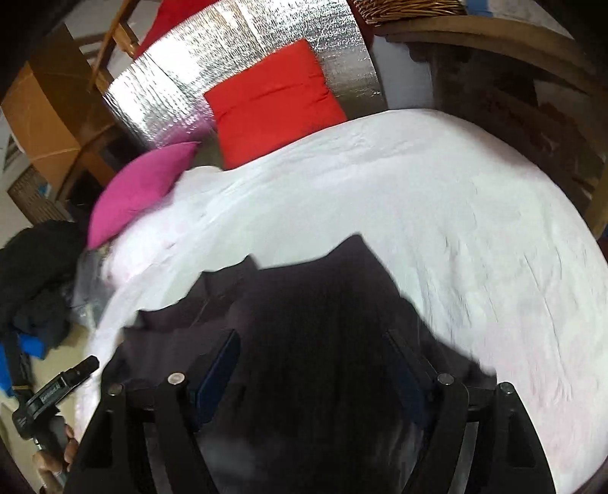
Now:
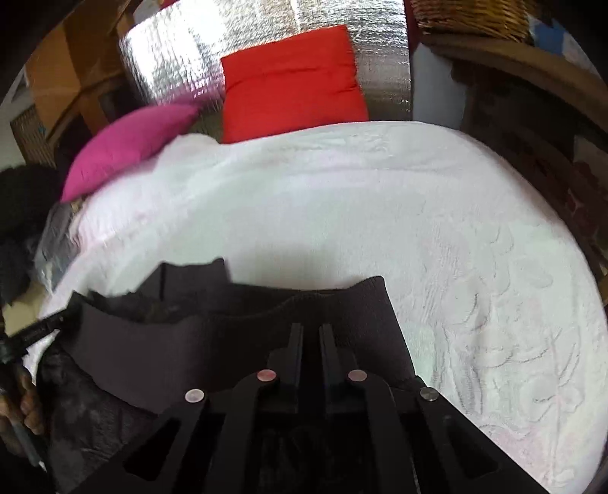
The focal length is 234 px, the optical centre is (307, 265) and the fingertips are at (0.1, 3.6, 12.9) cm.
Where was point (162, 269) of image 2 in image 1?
[204, 277]
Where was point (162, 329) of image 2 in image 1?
[217, 321]
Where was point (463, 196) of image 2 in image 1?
[430, 167]
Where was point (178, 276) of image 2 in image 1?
[219, 277]
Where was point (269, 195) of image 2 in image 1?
[279, 203]
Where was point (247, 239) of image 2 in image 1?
[269, 239]
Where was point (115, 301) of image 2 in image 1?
[168, 311]
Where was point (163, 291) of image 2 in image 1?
[209, 291]
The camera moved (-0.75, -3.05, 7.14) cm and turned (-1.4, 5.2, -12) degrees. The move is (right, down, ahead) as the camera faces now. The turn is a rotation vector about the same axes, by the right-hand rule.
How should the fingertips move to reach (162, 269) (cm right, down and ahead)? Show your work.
Match in image 1: (204, 277)
Lens distortion: too large to triangulate
Depth ≈ 20.6 cm
Right of the camera ≈ -14.9 cm
Down from the camera ≈ 0.4 cm
From the fingertips = (right, down, depth) − fingertips = (-14.9, 0.4, 20.6) − (0.1, 3.6, 12.9) = (-15.0, -3.2, 7.7) cm
If I closed now, would that point be between the fingertips? no
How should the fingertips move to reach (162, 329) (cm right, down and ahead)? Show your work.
Match in image 1: (217, 321)
Lens distortion: too large to triangulate
Depth ≈ 14.0 cm
Right of the camera ≈ -10.4 cm
Down from the camera ≈ 4.6 cm
From the fingertips = (right, down, depth) − fingertips = (-10.4, 4.6, 14.0) − (0.1, 3.6, 12.9) = (-10.5, 1.0, 1.1) cm
If I closed now, would that point be between the fingertips? no
